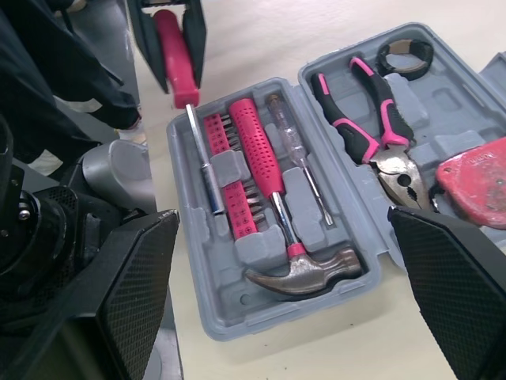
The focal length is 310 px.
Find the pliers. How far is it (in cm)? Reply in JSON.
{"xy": [385, 154], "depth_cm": 22.6}
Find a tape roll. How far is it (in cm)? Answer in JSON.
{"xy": [382, 58], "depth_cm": 27.1}
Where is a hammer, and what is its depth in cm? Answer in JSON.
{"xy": [264, 171], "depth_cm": 24.3}
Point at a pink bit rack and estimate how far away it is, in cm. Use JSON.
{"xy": [218, 130], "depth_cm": 27.8}
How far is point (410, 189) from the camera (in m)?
0.21
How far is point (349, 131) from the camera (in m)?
0.24
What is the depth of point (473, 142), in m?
0.22
